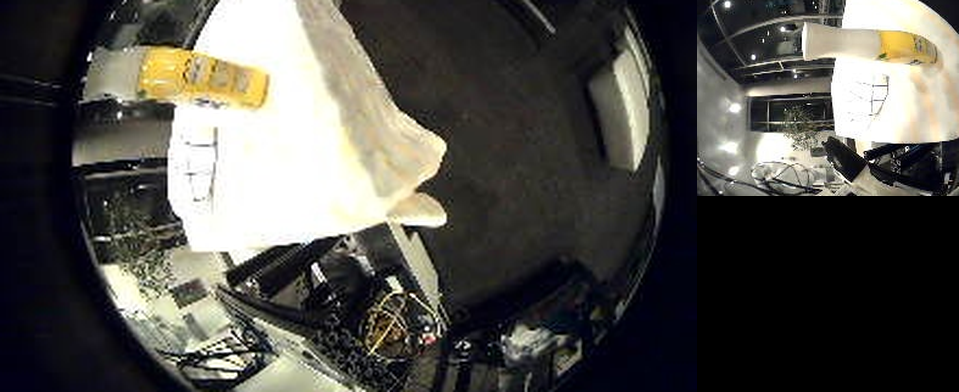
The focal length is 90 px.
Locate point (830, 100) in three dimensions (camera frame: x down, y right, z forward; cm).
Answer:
(9.5, 9.1, 347.4)

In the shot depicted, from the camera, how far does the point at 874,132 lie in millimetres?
385

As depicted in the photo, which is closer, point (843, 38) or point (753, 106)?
point (843, 38)

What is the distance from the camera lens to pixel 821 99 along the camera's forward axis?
3.558 meters

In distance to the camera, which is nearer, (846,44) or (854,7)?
(846,44)

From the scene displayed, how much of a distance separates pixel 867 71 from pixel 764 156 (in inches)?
146.85

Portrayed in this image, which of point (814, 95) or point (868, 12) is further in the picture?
point (814, 95)

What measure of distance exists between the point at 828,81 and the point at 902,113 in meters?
2.859

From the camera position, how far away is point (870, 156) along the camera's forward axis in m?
0.423

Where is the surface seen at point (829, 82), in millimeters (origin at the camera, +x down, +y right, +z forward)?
(-519, 39, 3011)

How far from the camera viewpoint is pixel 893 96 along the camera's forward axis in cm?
25.9

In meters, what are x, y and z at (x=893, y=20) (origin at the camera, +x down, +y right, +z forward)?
(-0.239, 0.204, 0.182)

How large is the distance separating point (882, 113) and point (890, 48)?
0.288m

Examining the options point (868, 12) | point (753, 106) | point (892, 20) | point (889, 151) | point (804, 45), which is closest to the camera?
point (804, 45)

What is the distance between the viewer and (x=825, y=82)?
3002mm

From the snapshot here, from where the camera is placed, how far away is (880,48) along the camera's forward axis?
103 millimetres

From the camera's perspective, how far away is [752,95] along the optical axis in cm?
268.7

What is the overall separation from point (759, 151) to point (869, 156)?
3.603m

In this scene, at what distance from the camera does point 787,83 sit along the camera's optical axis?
2.857m

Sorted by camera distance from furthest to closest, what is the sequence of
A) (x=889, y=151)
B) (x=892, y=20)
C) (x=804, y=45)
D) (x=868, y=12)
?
(x=889, y=151), (x=868, y=12), (x=892, y=20), (x=804, y=45)

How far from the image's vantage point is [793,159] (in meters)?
2.621

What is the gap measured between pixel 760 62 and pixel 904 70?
9.865 feet

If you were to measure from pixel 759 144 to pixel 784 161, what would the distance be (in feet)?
3.364
